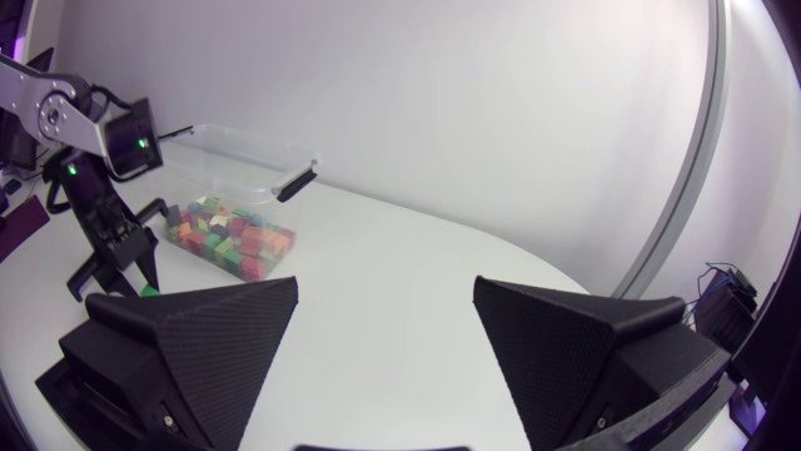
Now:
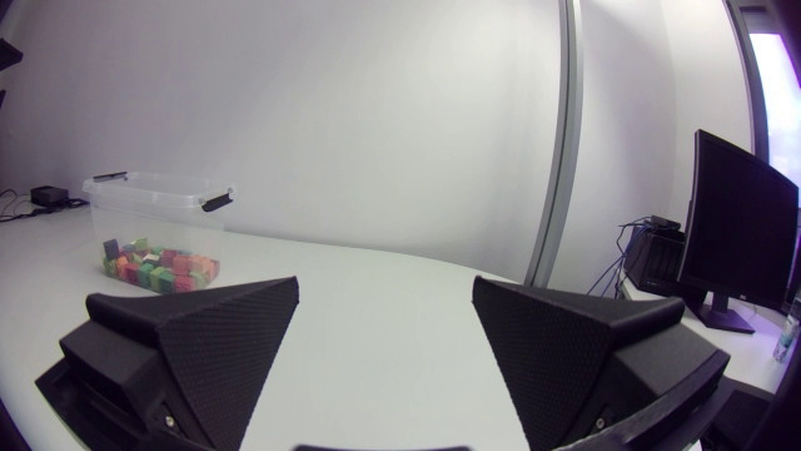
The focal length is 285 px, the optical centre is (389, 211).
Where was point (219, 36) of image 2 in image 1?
out of view
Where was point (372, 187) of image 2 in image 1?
[479, 161]
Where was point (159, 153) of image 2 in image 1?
[239, 91]
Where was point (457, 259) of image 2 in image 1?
[548, 255]
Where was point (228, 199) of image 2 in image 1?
[311, 175]
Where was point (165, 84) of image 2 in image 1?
[246, 19]
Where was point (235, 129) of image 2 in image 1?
[329, 73]
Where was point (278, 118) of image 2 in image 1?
[380, 66]
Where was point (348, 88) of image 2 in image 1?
[467, 43]
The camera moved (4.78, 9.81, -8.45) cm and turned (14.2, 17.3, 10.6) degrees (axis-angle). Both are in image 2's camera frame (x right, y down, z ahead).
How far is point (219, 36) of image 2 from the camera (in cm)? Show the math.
Match in image 1: out of view, so can't triangulate
Estimated depth ~ 62.6 cm
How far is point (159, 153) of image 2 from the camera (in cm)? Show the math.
Match in image 1: (239, 91)
Lens distortion: too large to triangulate
Estimated depth ~ 66.3 cm
